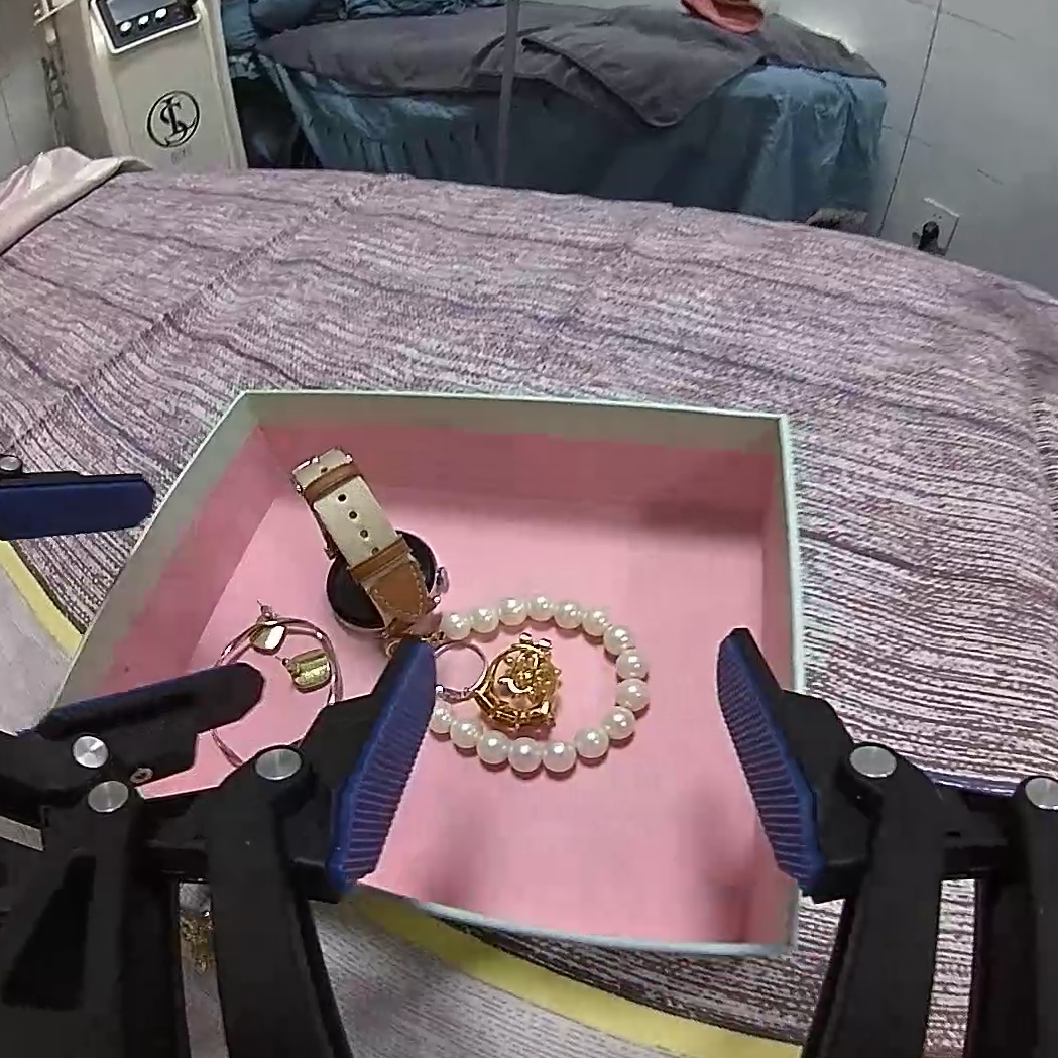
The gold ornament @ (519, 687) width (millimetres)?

About 23 millimetres, judging by the image.

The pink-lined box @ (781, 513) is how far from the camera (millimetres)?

Depth: 165 millimetres.

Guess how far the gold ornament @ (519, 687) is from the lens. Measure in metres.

0.172 metres, roughly.

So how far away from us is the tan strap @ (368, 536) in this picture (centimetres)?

Roughly 16.0 centimetres.

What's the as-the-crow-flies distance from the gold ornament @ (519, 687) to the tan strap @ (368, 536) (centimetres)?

Looks like 6.1 centimetres.

